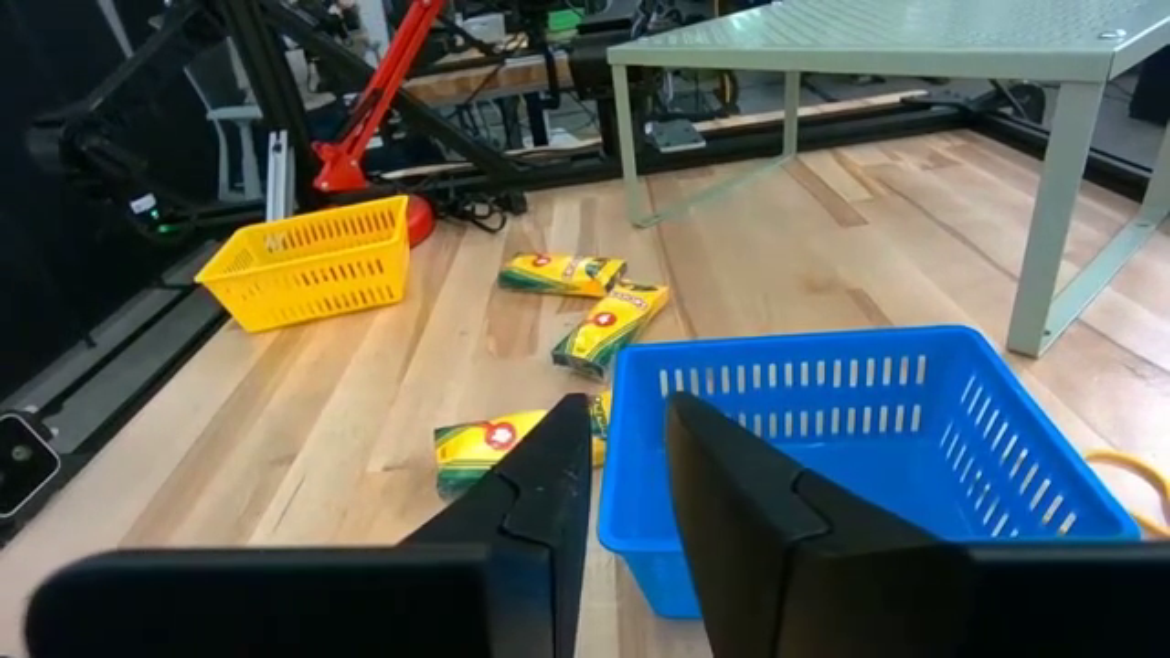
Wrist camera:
<question>the yellow bin how wide
(in inches)</question>
<answer>About 5.9 in</answer>
